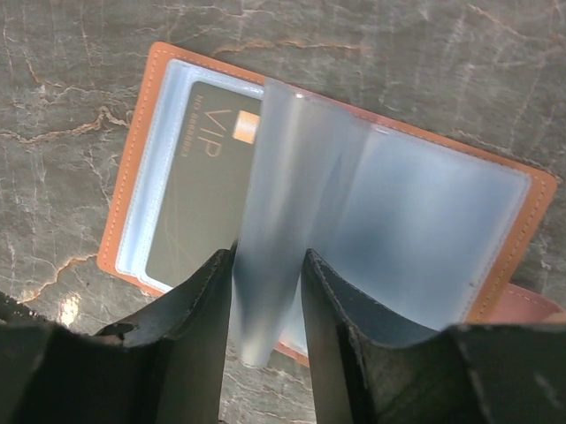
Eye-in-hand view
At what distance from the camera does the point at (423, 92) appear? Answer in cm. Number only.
14.0
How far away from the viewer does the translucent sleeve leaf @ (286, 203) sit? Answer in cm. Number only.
13.6
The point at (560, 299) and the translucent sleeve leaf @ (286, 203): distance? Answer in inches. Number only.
4.1
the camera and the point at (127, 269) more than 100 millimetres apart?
Yes.
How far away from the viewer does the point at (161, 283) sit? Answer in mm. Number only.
174
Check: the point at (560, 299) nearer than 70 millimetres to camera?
No.
